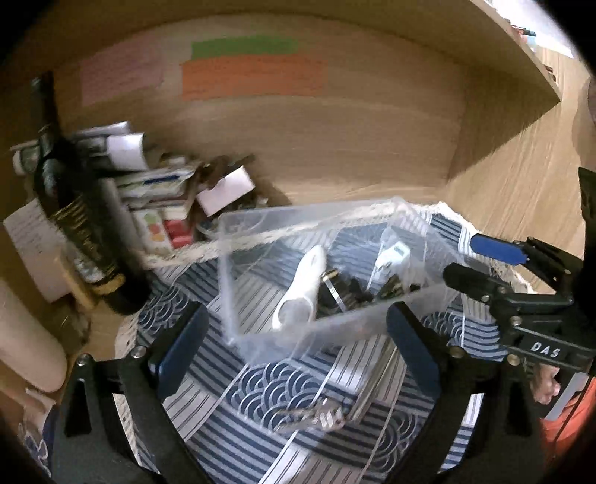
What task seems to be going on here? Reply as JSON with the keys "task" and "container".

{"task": "using grippers to handle a storage bin or move small items into or out of it", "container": "clear plastic bin"}

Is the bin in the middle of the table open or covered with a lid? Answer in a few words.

Open, with no lid on

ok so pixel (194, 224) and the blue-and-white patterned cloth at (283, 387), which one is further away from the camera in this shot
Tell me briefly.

Farther: pixel (194, 224)

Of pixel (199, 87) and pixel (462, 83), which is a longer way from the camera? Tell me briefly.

Looks like pixel (462, 83).

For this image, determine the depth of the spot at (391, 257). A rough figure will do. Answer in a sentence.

The camera is 28 centimetres from the spot at (391, 257).

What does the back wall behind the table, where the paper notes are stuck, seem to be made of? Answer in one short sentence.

It seems to be made of light-coloured wood or wood-look board.

